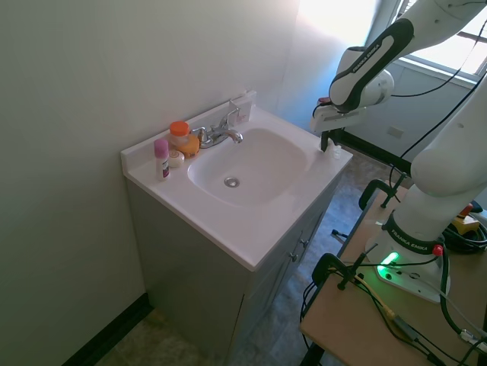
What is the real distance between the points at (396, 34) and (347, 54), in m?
0.207
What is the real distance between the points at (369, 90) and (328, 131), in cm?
23.8
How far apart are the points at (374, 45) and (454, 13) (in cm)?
15.2
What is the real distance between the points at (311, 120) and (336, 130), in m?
0.129
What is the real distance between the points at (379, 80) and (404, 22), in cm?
17.2
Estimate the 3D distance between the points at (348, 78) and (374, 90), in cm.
8.1
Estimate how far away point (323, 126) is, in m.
0.958
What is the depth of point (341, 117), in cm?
96.5
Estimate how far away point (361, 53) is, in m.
0.810
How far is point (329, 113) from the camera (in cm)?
92.7
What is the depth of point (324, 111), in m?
0.918
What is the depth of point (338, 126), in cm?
98.5
